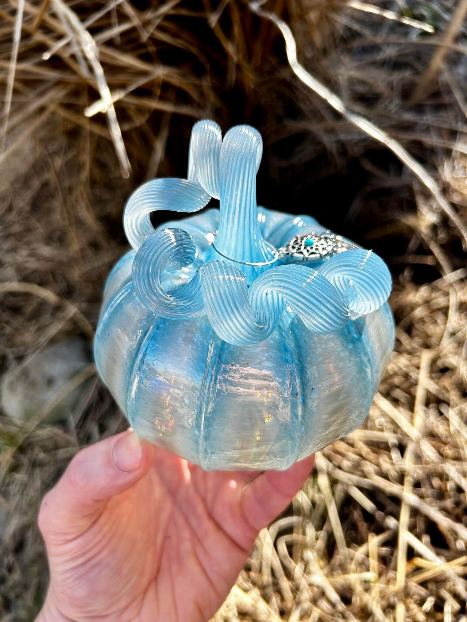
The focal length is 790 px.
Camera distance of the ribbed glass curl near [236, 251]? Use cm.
The camera is separated from the ribbed glass curl near [236, 251] by 34.2 cm.
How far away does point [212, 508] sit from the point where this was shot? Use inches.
From the lens, point [212, 508] is about 18.0 in away.
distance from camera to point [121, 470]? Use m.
From the lens, point [121, 470] is about 0.364 m away.
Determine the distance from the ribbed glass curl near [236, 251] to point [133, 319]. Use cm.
The distance of the ribbed glass curl near [236, 251] from point [133, 319] is about 5.4 cm.
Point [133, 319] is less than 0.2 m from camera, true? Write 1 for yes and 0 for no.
0
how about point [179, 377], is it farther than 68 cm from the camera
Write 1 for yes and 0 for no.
0
